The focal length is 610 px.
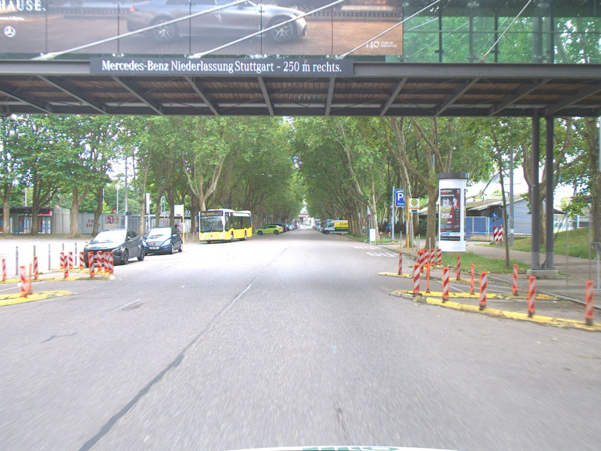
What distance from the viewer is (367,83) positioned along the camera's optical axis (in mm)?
15286

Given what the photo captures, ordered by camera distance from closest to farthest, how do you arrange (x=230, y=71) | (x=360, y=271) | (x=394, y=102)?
(x=230, y=71)
(x=394, y=102)
(x=360, y=271)

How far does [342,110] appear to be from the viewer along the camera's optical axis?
18939mm

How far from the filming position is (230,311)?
11.0m

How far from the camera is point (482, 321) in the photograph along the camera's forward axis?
1016 cm

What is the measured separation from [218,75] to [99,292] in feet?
18.4

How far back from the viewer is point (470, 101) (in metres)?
17.7

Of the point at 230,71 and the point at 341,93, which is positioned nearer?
the point at 230,71

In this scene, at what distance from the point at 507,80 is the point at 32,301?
12195 mm

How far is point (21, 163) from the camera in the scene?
203ft

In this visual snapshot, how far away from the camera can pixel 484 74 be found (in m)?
13.9

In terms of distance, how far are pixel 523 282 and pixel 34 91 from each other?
14.4 meters

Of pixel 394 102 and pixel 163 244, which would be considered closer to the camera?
pixel 394 102

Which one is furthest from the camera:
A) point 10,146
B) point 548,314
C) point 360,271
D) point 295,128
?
point 295,128

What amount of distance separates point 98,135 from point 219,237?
58.0 feet

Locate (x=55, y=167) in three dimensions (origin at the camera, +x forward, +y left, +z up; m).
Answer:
(61.83, 24.66, 5.62)

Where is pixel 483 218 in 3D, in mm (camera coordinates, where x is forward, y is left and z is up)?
(62666, -19096, 678)

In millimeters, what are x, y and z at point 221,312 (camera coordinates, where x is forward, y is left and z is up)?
(10927, 1416, -1476)

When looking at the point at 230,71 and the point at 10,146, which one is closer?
the point at 230,71

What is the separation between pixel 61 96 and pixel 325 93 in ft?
24.8

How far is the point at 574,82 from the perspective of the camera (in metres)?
15.1

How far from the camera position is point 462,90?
15465 mm

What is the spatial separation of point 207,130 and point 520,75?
178 feet
